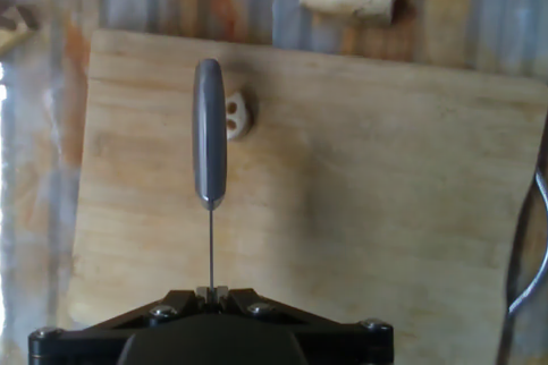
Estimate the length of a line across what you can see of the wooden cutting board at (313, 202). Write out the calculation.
Real span ≈ 32.9 cm
Opposite edges: (82, 174), (514, 227)
Span in pixels = √((514 - 82)² + (227 - 174)²) = 435 px
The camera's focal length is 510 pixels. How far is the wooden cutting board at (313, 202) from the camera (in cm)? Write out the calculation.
Depth = focal length × real span / span in pixels = 510 × 32.9 / 435 = 38.6 cm
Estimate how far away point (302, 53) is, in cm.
37.9
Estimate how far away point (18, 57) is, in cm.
42.2
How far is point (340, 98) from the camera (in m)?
0.378
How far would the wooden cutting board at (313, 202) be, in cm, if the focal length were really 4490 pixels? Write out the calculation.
Depth = focal length × real span / span in pixels = 4490 × 32.9 / 435 = 339.6 cm
